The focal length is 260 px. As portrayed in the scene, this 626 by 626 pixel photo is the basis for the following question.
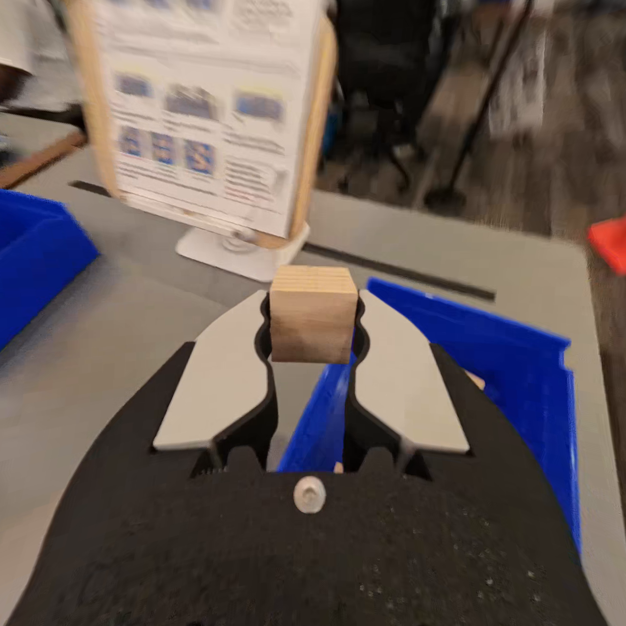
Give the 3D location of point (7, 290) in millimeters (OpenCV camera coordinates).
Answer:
(-454, -33, 390)

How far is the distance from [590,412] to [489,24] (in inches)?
213.51

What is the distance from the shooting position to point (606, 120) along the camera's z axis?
2072mm

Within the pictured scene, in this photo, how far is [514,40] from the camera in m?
1.042

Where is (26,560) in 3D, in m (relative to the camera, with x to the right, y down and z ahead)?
(-0.298, 0.258, 0.274)

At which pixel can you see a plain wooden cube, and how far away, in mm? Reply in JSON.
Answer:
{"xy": [313, 325], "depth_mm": 121}

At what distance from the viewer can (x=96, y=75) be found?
332mm

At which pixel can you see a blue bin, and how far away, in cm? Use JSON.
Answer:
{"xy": [474, 342], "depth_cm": 31.9}

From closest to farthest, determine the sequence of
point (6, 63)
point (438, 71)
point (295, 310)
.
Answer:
point (295, 310) < point (6, 63) < point (438, 71)

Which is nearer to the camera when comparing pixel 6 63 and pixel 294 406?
pixel 294 406

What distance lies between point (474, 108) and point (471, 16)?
273.2cm

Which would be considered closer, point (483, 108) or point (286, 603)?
point (286, 603)

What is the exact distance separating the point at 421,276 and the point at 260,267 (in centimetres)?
27.8

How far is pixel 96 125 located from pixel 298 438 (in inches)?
19.16

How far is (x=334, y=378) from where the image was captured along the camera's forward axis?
302 millimetres

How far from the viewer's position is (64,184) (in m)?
0.645

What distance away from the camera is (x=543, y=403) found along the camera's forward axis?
259 mm

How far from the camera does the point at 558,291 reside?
41.6 cm

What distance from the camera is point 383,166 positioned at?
185.0 cm
